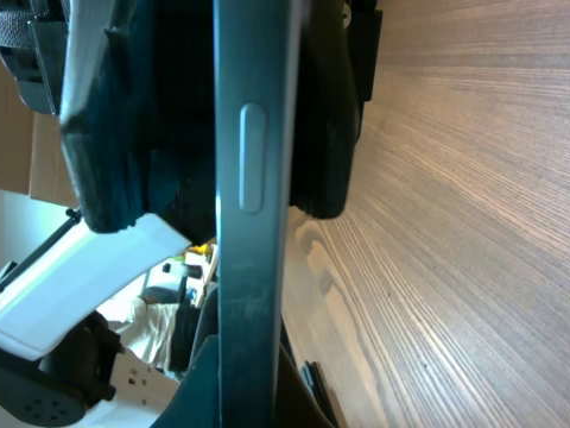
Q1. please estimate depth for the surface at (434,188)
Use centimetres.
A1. around 47.7 centimetres

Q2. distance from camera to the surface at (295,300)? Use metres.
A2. around 0.783 metres

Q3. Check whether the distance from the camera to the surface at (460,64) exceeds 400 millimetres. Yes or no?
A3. yes

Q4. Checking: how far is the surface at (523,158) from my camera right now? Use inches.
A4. around 14.8 inches

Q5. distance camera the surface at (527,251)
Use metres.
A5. around 0.351 metres

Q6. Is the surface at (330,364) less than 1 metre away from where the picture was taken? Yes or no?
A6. yes

